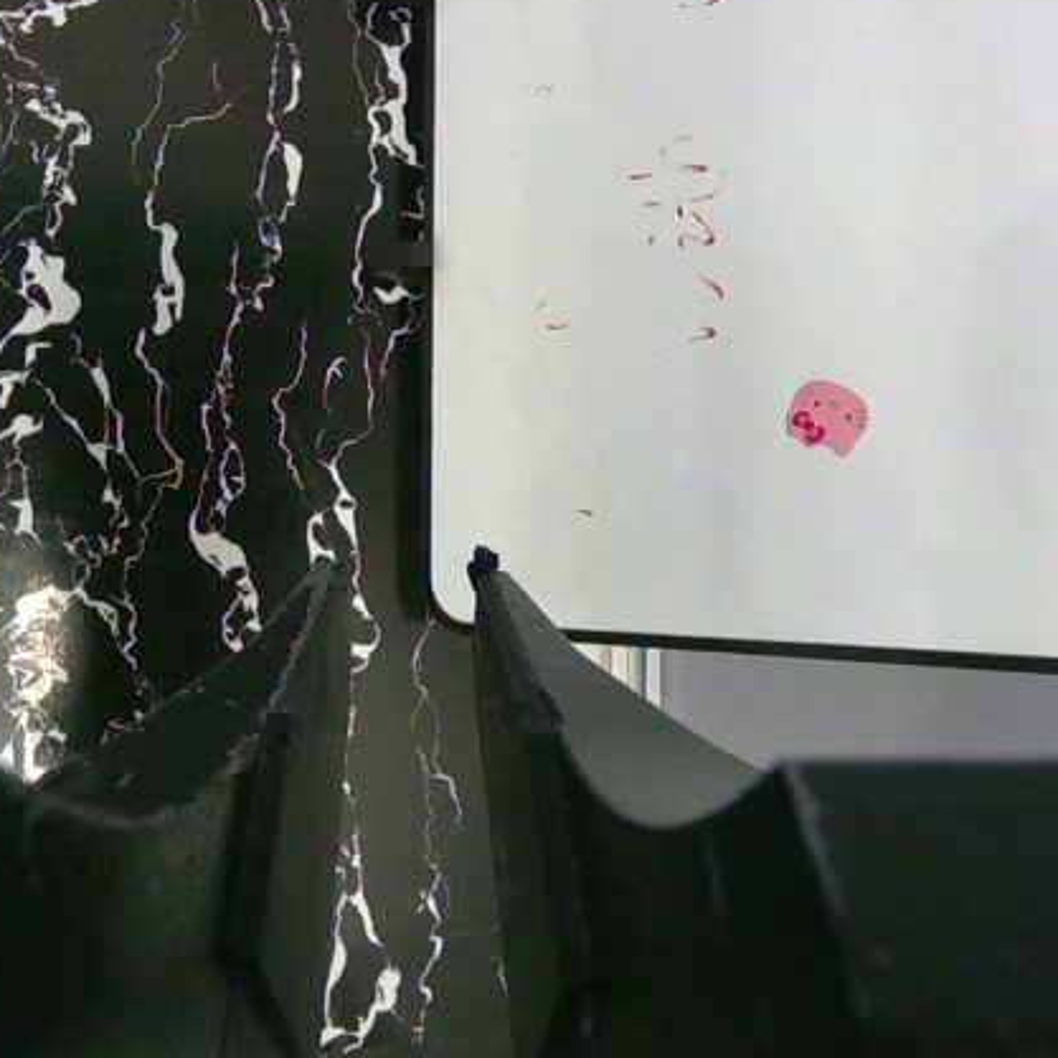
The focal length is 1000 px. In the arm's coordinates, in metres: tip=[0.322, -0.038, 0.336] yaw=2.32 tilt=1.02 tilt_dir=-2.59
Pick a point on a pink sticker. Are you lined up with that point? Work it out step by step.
Pink sticker: at (828, 417)
Spot straight below the gripper: (194, 583)
Gap right in the image ≈ 0.214 m
Gap up in the image ≈ 0.059 m
Image right, in the arm's axes = (cos(yaw), sin(yaw)) = (cos(2.32), sin(2.32)) = (-0.681, 0.732)
Image up, in the arm's axes = (-sin(yaw), cos(yaw)) = (-0.732, -0.681)
Move = gap right × image right + gap up × image up = 0.214 × (-0.681, 0.732) + 0.059 × (-0.732, -0.681) = (-0.189, 0.116) m
Goal = tip + move = (0.322, -0.038) + (-0.189, 0.116) = (0.133, 0.078) m
Length of the move = √((-0.189)² + 0.116²) = 0.222 m
Lined up (within 0.02 m)? 0.222 ≥ 0.02, so no
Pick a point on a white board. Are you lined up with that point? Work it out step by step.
White board: at (879, 62)
Spot straight below the gripper: (194, 583)
Gap right in the image ≈ 0.227 m
Gap up in the image ≈ 0.191 m
Image right, in the arm's axes = (cos(yaw), sin(yaw)) = (cos(2.32), sin(2.32)) = (-0.681, 0.732)
Image up, in the arm's axes = (-sin(yaw), cos(yaw)) = (-0.732, -0.681)
Move = gap right × image right + gap up × image up = 0.227 × (-0.681, 0.732) + 0.191 × (-0.732, -0.681) = (-0.294, 0.036) m
Goal = tip + move = (0.322, -0.038) + (-0.294, 0.036) = (0.028, -0.002) m
Length of the move = √((-0.294)² + 0.036²) = 0.296 m
Lined up (within 0.02 m)? 0.296 ≥ 0.02, so no
